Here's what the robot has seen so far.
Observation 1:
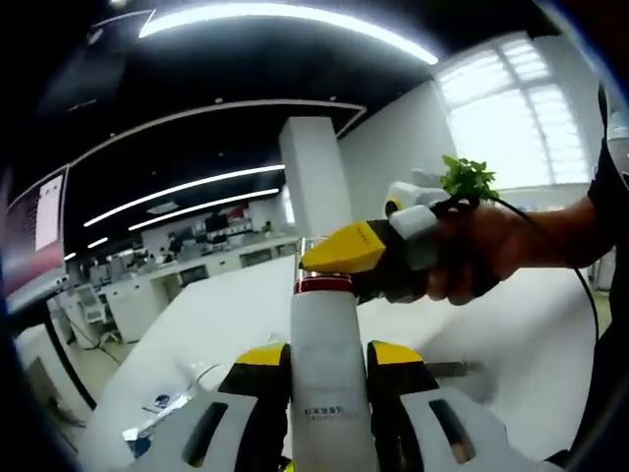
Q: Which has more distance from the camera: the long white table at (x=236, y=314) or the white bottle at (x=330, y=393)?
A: The long white table
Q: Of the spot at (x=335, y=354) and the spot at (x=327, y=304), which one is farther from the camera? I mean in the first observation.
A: The spot at (x=327, y=304)
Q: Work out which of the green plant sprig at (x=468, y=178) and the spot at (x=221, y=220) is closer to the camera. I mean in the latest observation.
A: The green plant sprig at (x=468, y=178)
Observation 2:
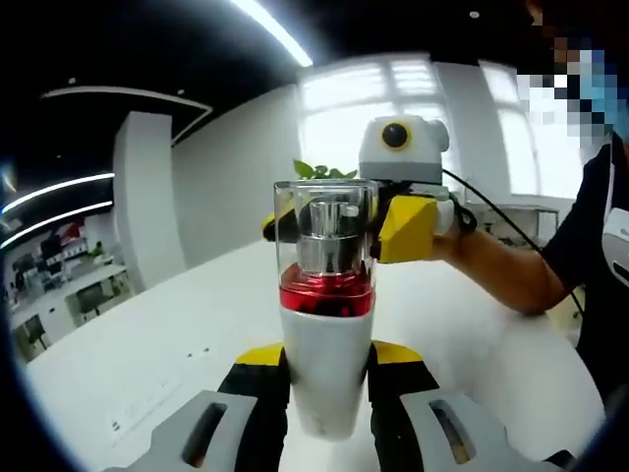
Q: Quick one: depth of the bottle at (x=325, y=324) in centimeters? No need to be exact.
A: 7 cm
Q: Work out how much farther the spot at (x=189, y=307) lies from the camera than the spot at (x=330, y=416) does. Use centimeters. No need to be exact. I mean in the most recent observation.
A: 38 cm
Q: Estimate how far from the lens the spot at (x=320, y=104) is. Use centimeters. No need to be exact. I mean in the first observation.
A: 263 cm
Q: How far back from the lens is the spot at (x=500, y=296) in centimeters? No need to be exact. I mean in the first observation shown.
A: 23 cm
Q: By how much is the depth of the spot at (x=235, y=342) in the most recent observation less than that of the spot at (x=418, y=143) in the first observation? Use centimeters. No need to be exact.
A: 220 cm
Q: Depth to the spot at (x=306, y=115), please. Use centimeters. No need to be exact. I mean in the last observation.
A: 218 cm
